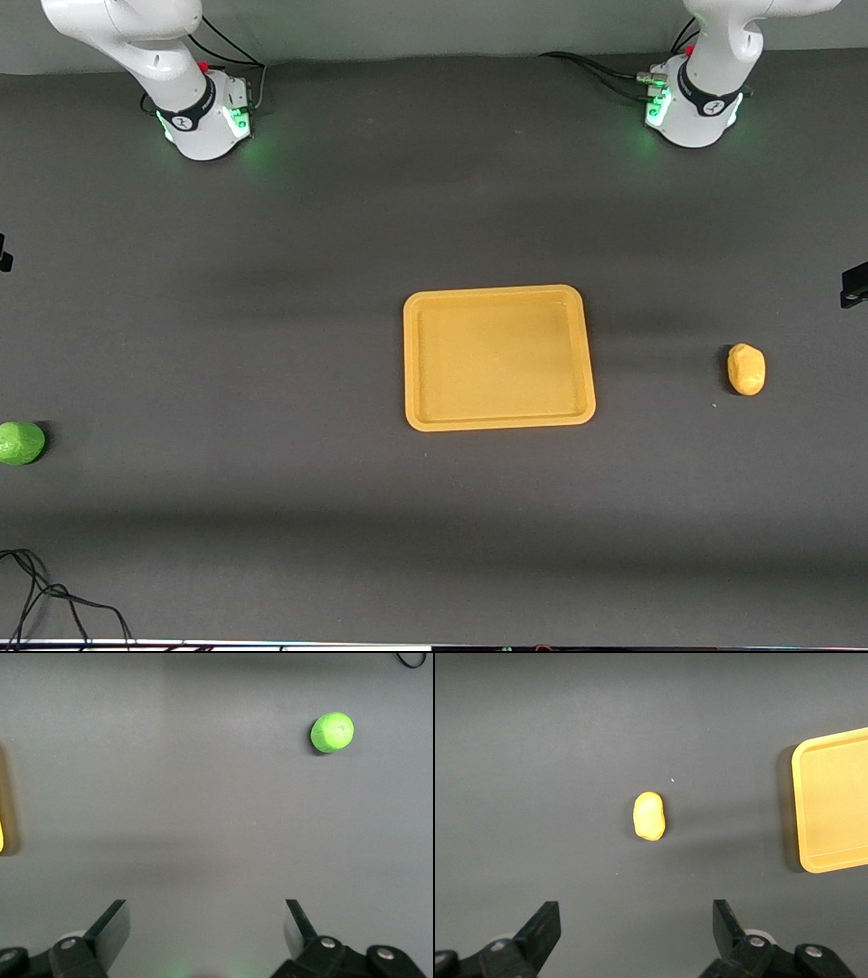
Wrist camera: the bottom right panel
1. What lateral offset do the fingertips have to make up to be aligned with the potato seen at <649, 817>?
Should be 0.003 m to the right.
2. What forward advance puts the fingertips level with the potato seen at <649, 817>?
About 0.323 m.
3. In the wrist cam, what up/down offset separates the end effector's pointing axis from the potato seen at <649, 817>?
It's 0.036 m up.
